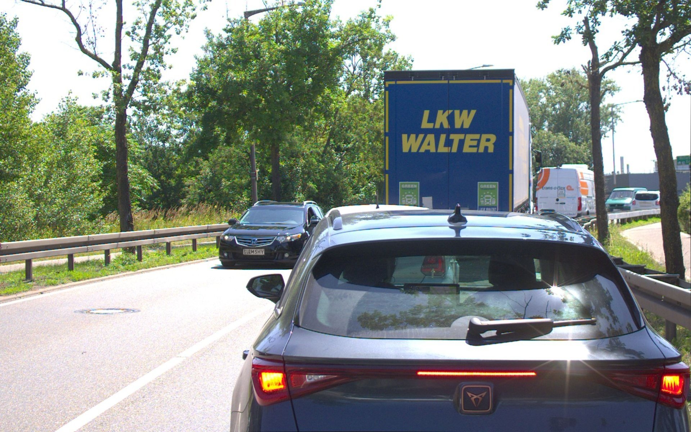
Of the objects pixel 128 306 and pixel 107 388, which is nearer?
pixel 107 388

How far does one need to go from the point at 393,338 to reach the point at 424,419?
0.93ft

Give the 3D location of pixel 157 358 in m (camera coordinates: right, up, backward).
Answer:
(-1.76, -1.38, -11.67)

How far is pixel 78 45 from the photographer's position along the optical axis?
90.5 feet

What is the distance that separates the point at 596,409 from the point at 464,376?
0.45 metres

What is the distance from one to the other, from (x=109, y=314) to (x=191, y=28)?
1415 centimetres

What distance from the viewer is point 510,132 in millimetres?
23907

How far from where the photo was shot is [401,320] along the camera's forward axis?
4128 millimetres

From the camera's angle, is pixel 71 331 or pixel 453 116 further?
pixel 453 116

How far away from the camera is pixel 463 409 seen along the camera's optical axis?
3907 mm

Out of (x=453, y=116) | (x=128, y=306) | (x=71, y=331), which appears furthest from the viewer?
(x=453, y=116)

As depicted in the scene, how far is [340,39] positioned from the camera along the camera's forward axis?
4086 centimetres

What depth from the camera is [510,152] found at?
78.5 feet

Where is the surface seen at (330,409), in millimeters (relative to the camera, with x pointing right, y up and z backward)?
(-41, -634, -3979)

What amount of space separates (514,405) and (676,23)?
1206 cm

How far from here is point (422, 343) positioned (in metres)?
4.06

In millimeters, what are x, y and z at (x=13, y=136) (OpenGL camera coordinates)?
(-7950, 1794, -29774)

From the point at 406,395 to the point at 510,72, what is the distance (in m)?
20.5

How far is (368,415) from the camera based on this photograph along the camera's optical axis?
3.91m

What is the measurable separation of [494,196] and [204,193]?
3205 cm

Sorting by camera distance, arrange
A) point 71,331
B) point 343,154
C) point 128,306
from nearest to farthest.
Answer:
point 71,331 → point 128,306 → point 343,154

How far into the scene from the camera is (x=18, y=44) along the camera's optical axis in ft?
99.9

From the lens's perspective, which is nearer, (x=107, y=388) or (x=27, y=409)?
(x=27, y=409)
